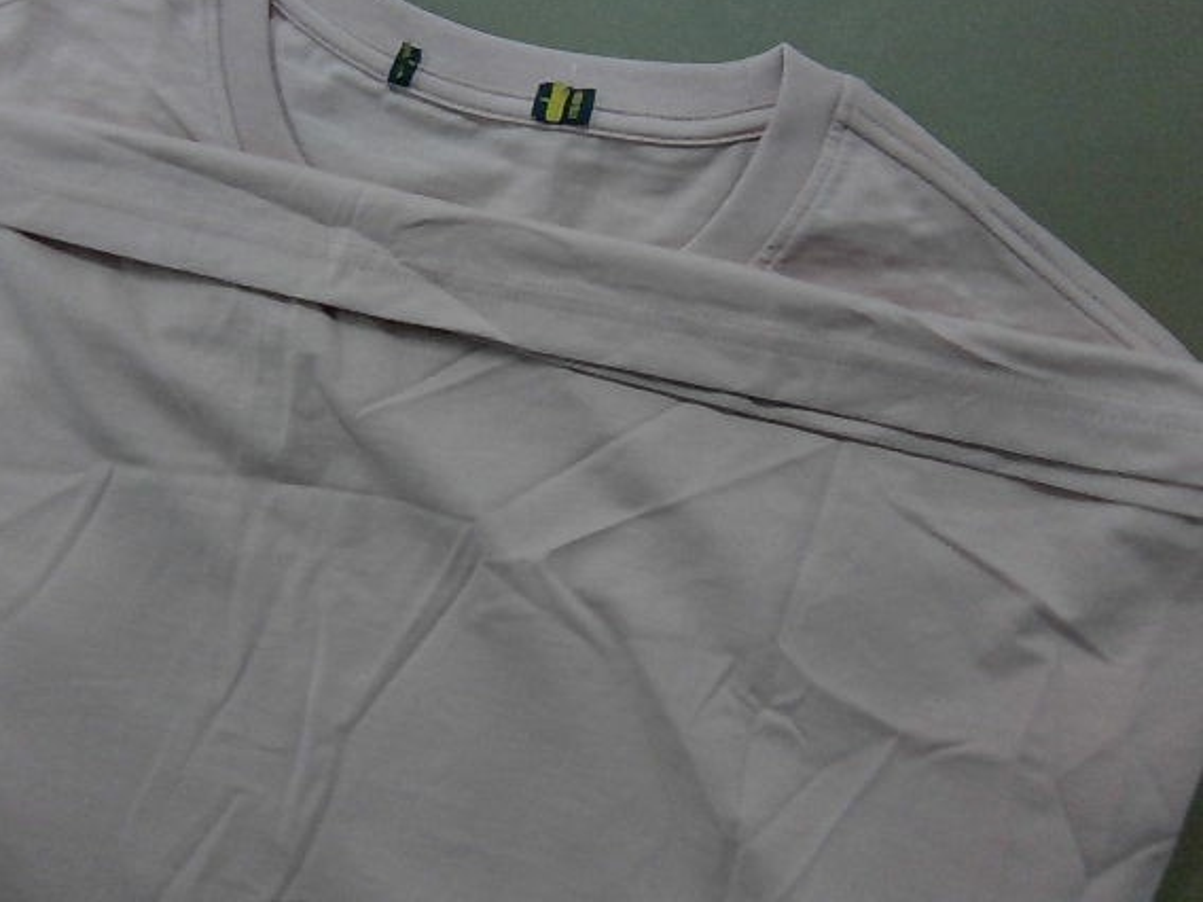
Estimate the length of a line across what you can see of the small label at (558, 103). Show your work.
Actual size ≈ 1.7 cm
Edges: (534, 97), (590, 111)
Apparent size = √((590 - 534)² + (111 - 97)²) = 58 px
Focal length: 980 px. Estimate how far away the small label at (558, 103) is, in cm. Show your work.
Distance = focal length · actual size / apparent size = 980 · 1.7 / 58 = 28.7 cm
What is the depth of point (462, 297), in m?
0.287
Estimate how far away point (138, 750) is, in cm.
29.6
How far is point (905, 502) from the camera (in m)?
0.268
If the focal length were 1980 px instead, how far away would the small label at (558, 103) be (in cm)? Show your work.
Distance = focal length · actual size / apparent size = 1980 · 1.7 / 58 = 58.0 cm
